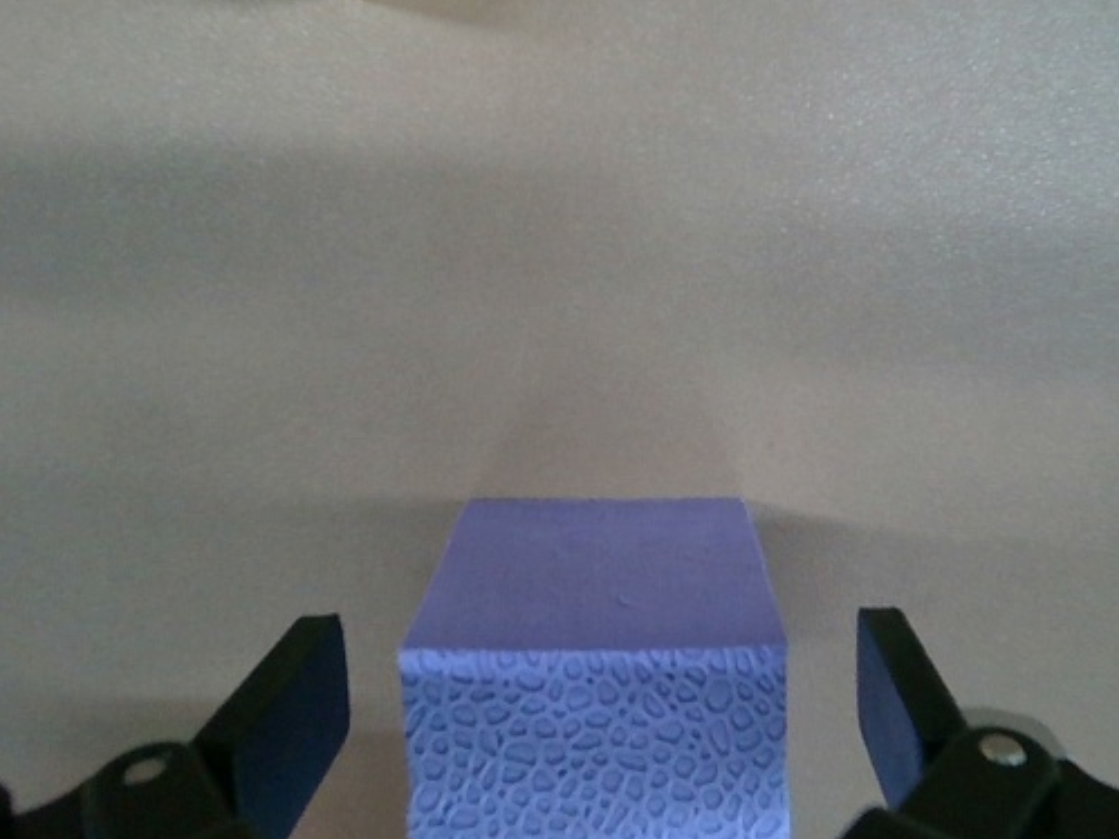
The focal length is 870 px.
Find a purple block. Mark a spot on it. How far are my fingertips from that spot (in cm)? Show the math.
Where the fingertips would meet: pixel (602, 627), depth ≈ 16.4 cm
Purple block: pixel (593, 669), depth ≈ 12.8 cm
Forward = object depth - fingertip depth = 12.8 - 16.4 = -3.6 cm
Right of the fingertips ≈ 0.1 cm
Down from the fingertips ≈ -0.7 cm
Straight-line distance = √(forward² + right² + down²) = √((-3.6)² + 0.1² + (-0.7)²) = 3.7 cm
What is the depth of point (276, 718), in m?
0.121
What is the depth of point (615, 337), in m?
0.182
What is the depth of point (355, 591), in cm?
18.9
